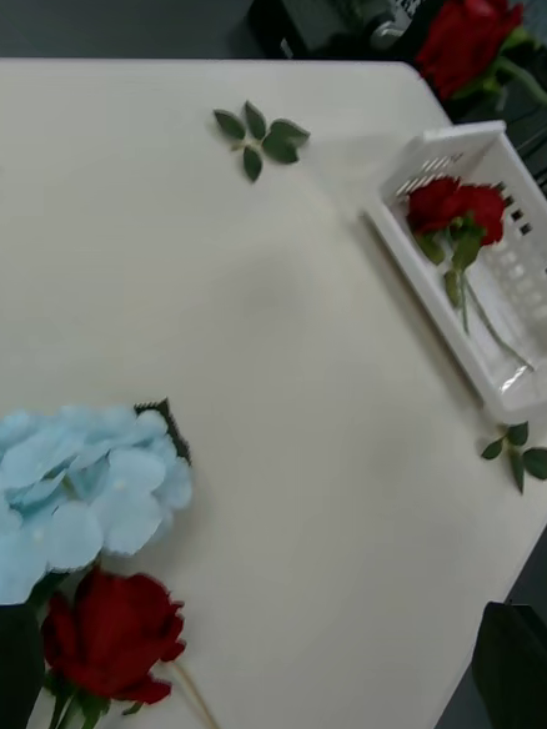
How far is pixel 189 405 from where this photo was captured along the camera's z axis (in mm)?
420

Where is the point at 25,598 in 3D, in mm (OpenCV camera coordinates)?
(-119, 112, 227)

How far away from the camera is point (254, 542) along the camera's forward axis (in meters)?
0.405

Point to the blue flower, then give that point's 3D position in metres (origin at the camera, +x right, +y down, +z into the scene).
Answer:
(76, 501), at (-0.108, 0.075, 0.264)

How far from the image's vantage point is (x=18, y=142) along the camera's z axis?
42.4 cm

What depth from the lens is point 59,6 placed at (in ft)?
5.102

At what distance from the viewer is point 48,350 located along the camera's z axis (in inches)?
14.64

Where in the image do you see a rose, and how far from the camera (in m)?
(114, 632), 0.263 m

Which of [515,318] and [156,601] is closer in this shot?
[156,601]

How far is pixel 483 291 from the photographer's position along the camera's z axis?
2.453 ft

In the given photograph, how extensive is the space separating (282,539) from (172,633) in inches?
6.05

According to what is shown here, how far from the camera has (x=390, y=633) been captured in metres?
0.445

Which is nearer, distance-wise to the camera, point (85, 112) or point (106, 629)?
point (106, 629)

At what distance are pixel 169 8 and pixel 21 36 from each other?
0.652 metres

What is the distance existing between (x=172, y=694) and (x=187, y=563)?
86mm

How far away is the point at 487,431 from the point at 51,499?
550 millimetres

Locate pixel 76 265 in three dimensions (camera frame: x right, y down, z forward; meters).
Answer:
(-0.167, -0.084, 0.411)

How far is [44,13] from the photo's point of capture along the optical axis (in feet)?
4.968

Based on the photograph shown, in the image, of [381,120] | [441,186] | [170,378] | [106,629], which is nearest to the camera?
[106,629]
